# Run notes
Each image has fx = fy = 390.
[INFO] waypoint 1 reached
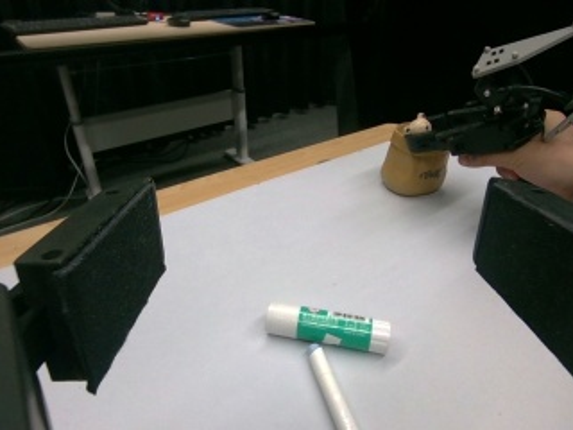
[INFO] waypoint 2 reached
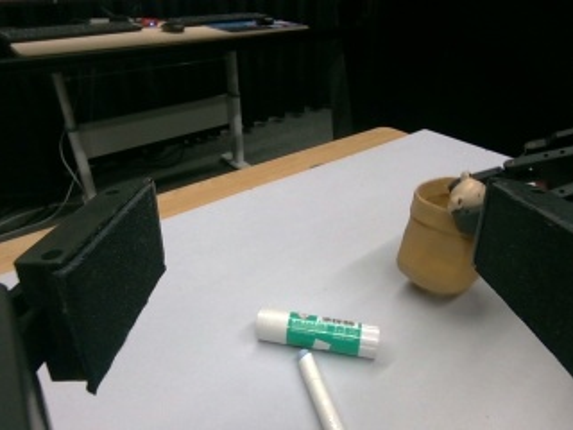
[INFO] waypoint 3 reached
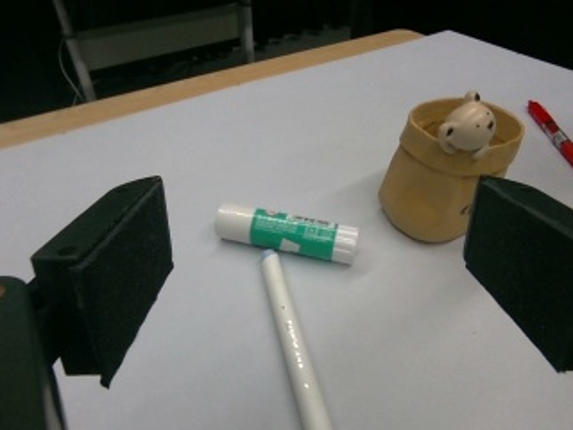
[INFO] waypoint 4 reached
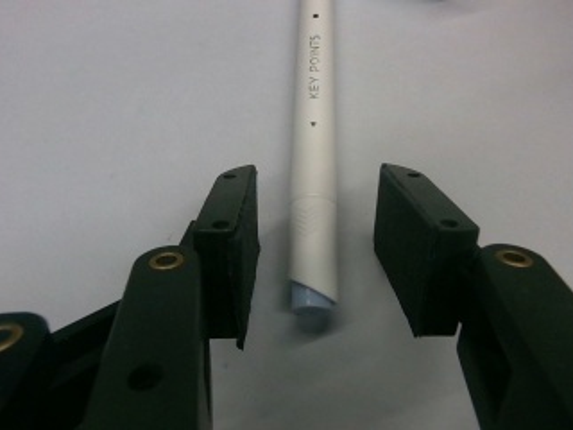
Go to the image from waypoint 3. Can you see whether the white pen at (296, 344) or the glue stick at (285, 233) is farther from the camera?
the glue stick
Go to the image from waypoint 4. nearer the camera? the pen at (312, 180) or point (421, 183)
point (421, 183)
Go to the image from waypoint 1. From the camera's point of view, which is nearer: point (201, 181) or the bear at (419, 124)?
the bear at (419, 124)
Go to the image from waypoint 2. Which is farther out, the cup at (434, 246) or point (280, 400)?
the cup at (434, 246)
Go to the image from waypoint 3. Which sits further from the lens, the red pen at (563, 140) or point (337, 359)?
the red pen at (563, 140)
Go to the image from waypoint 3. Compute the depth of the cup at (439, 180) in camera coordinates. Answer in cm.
~24.3 centimetres
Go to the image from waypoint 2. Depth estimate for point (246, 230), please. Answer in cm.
~45.9 centimetres
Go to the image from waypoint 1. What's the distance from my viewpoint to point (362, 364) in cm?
~29.5 centimetres
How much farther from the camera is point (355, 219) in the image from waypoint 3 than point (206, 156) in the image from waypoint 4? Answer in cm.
17.4 centimetres
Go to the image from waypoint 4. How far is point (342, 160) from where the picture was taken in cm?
~12.1 centimetres
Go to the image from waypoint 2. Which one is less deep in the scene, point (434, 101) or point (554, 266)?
point (554, 266)
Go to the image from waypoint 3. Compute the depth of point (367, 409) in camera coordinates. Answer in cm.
~19.2 centimetres
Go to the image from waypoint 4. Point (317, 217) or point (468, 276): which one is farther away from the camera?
point (317, 217)
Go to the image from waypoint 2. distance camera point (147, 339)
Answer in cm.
~32.3 centimetres
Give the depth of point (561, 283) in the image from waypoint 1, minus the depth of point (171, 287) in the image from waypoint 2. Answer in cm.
-29.8 centimetres
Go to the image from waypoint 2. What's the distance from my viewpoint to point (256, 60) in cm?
~235.2 centimetres
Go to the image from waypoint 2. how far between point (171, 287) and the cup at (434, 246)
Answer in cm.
~24.3 centimetres
